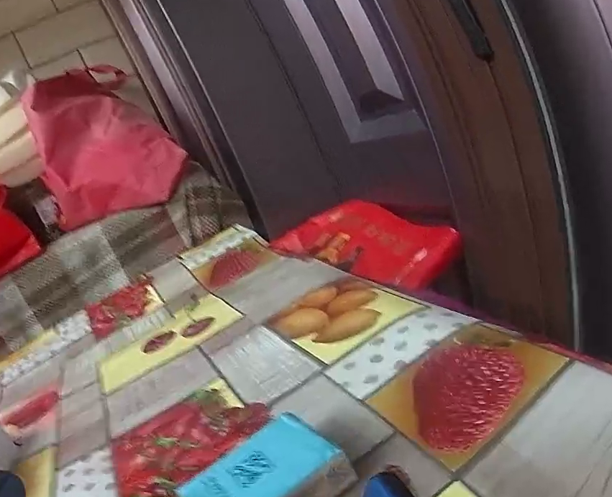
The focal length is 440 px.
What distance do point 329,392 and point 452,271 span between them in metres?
0.445

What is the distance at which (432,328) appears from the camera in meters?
0.290

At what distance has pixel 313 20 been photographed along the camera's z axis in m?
0.704

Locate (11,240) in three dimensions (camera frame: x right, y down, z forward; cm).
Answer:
(-53.6, -3.9, 69.9)

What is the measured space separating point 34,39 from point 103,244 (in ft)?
2.266

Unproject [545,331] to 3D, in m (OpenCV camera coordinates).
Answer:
(0.243, 0.065, 0.394)

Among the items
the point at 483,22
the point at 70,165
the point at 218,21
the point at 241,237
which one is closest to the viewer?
the point at 483,22

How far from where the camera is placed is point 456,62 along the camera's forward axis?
36.6 cm

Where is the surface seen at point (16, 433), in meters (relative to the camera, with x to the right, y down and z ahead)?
(-0.292, 0.181, 0.352)

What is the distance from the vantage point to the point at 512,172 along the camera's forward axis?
0.368 m

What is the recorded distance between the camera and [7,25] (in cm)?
89.4

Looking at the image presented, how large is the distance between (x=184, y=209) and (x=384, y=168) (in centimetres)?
35.4

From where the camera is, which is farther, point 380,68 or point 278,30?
point 278,30

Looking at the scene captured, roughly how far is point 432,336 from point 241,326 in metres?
0.191

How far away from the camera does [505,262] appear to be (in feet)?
1.368

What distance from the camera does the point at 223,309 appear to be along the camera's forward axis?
1.514 ft

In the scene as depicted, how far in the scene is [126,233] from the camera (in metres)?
0.746

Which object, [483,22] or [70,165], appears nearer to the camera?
[483,22]

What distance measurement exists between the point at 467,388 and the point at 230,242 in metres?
0.464

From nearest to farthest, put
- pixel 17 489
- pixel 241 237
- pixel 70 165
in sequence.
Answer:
pixel 17 489 < pixel 241 237 < pixel 70 165

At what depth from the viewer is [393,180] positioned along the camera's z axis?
74.9cm

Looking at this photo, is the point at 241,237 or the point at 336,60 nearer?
the point at 241,237

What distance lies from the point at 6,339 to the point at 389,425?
75.0cm
